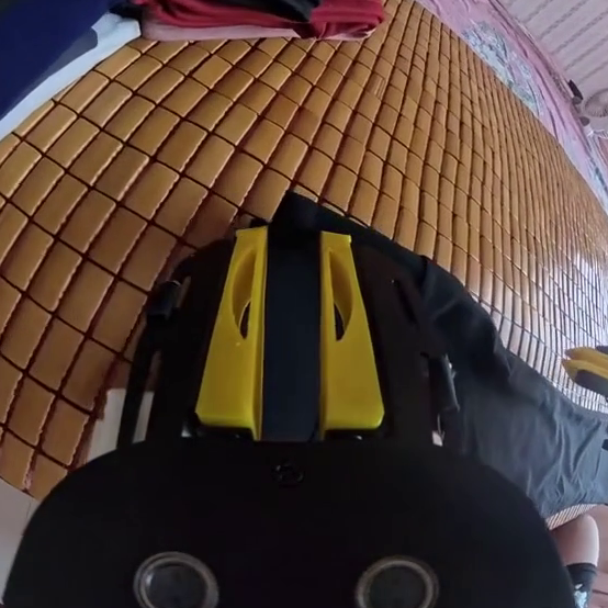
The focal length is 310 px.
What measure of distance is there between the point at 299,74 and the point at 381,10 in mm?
100

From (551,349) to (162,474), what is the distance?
1.547 ft

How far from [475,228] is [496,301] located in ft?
0.269

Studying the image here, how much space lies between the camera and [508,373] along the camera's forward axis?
0.280 m

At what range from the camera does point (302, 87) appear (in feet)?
0.756

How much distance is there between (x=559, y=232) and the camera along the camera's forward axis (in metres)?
0.430

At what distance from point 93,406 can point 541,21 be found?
2037 mm

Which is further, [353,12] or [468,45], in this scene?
[468,45]

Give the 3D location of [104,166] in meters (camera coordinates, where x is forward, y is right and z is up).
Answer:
(0.161, -0.130, 0.082)

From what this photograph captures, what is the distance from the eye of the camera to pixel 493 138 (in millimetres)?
363

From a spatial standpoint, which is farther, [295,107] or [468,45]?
[468,45]

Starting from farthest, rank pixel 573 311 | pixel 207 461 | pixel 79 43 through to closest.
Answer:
pixel 573 311 > pixel 79 43 > pixel 207 461

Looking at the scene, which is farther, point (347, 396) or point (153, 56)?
point (153, 56)

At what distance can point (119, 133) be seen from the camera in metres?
0.165

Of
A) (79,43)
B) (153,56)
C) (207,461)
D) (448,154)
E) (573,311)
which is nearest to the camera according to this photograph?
(207,461)

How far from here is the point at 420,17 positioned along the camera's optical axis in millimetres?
364

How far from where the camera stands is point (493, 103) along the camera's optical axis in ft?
1.322

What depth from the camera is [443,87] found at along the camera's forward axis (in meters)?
0.331

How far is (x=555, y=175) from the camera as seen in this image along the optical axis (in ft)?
1.540

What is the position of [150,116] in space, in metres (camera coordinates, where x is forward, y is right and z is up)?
(0.174, -0.110, 0.126)

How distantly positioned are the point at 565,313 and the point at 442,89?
1.305 ft

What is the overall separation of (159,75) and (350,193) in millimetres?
181

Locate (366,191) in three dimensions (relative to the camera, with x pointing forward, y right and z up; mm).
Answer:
(239, 52, 91)
